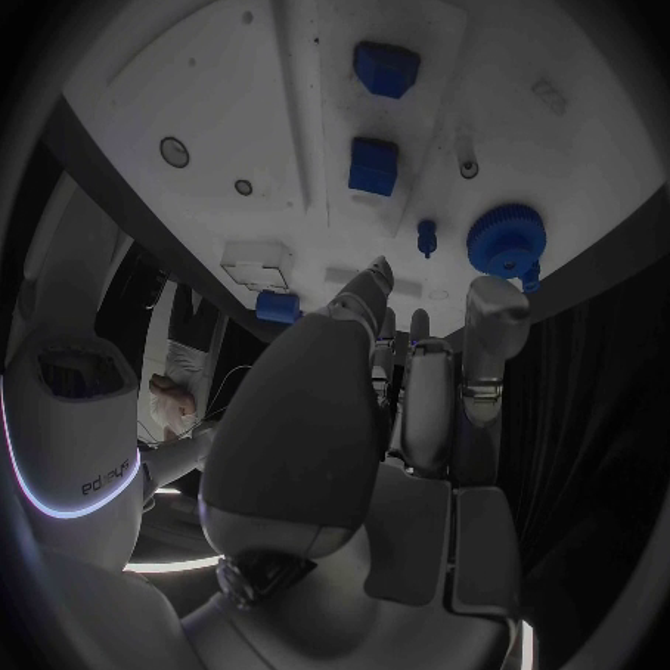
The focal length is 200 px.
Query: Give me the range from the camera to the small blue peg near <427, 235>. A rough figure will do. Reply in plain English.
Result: Estimated at 13 cm.
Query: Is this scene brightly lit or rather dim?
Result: Rather dim, with dark edges.
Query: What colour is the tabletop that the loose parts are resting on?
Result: The tabletop is white or pale grey.
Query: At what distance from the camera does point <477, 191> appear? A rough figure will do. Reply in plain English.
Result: The depth is 9 cm.
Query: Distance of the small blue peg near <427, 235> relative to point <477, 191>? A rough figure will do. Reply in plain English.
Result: Somewhere around 4 cm.
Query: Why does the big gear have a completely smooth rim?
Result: It doesn't; its rim has teeth.
